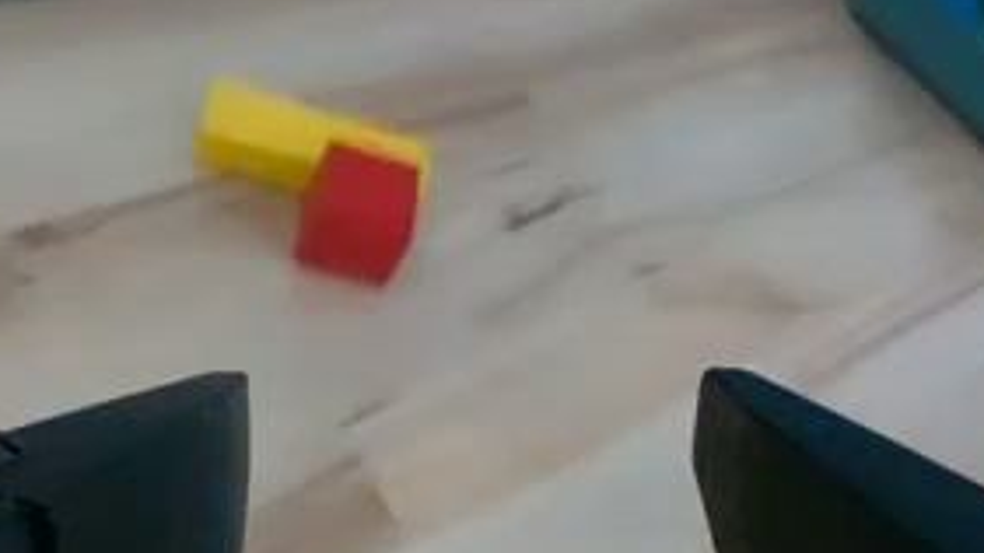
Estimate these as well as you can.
**Width of the red cube seen at (365, 197) greater than 6 centimetres? (yes/no)**
no

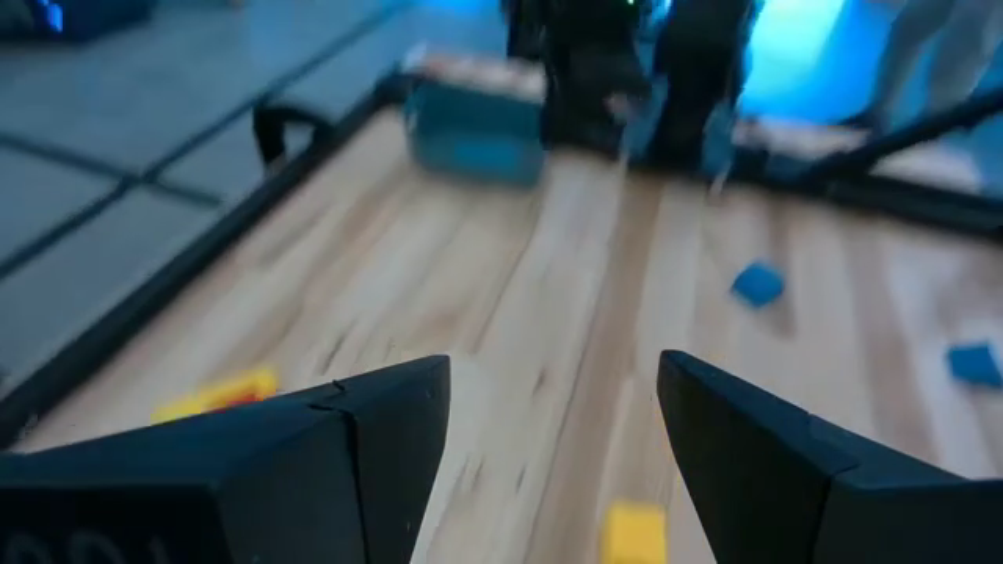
**Width of the blue cube seen at (757, 287) greater than 2 centimetres? (yes/no)**
yes

